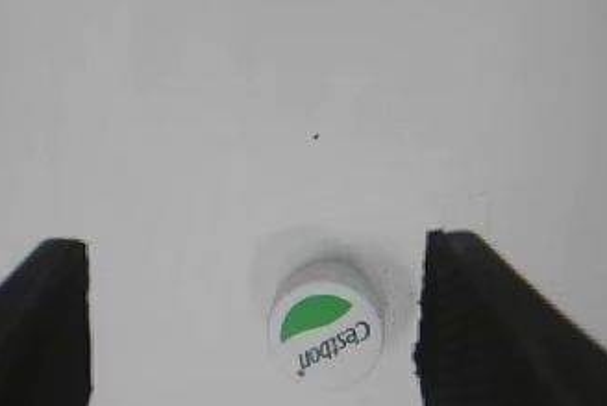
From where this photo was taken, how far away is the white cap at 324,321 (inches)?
9.3 inches
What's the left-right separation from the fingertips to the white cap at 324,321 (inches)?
0.8 inches to the right
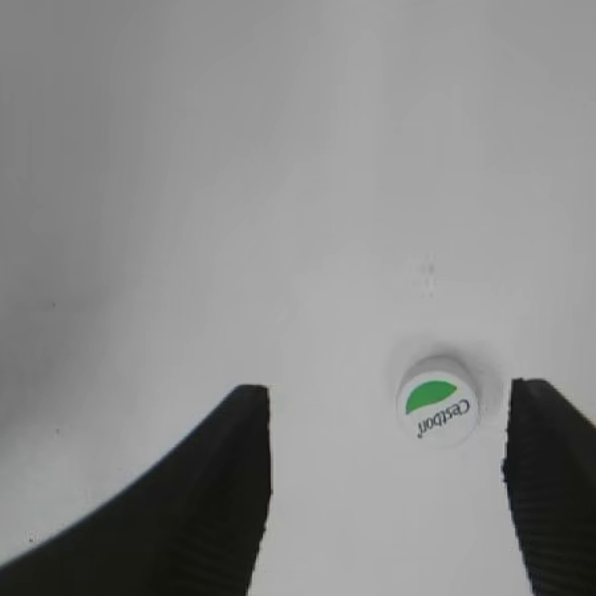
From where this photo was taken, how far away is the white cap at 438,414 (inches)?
9.5 inches
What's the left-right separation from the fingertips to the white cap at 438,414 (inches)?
0.8 inches to the right
